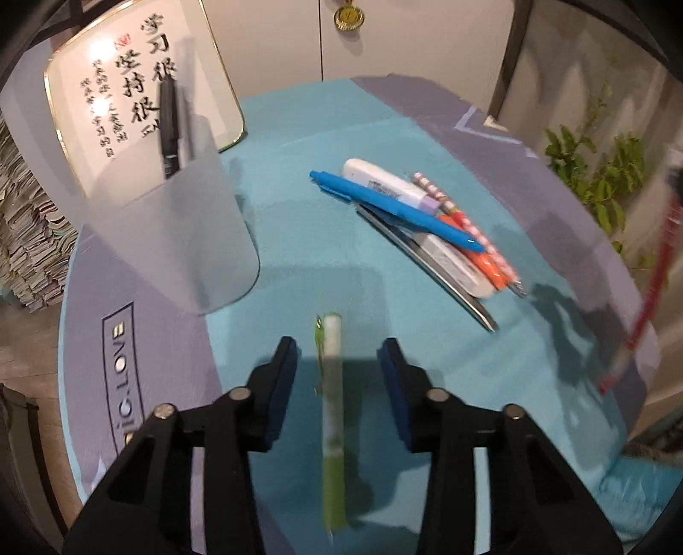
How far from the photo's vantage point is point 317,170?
0.21 metres

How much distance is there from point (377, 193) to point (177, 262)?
0.13 metres

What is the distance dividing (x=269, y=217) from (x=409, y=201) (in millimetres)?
101

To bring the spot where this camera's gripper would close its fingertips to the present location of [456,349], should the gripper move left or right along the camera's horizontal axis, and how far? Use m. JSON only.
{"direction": "right", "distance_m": 0.066}

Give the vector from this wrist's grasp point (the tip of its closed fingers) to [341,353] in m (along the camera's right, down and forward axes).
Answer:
(-0.001, 0.004, 0.003)

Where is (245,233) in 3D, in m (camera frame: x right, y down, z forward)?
(-0.056, -0.026, 0.142)

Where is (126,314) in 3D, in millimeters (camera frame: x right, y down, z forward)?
(-162, 27, 145)

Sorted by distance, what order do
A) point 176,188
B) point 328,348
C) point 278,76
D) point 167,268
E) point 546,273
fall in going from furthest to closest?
point 278,76, point 546,273, point 328,348, point 167,268, point 176,188

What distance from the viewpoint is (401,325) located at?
14.6 centimetres

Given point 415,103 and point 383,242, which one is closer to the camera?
point 383,242

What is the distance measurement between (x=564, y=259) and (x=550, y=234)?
2.8cm

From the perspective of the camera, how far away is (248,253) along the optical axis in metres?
0.14

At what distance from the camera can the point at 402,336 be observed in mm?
143

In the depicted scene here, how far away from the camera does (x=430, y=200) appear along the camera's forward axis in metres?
0.17

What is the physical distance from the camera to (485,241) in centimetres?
16.8

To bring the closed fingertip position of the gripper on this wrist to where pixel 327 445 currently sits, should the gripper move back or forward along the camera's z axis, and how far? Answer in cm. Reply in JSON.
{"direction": "back", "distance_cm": 2.3}

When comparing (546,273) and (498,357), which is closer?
(498,357)

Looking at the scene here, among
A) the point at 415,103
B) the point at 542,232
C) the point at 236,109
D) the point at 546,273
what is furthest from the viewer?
the point at 415,103

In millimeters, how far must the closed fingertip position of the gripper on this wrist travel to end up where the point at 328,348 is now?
8

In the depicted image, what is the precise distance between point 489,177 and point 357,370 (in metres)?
0.22

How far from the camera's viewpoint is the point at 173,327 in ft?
0.47

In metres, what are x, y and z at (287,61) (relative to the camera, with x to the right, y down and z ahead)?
(-0.119, -0.461, 0.403)

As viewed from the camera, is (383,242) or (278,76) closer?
(383,242)

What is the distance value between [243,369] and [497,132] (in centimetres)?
38.8

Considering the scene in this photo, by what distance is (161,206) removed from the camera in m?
0.08

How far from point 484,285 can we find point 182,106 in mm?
199

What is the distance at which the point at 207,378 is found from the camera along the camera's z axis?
129 millimetres
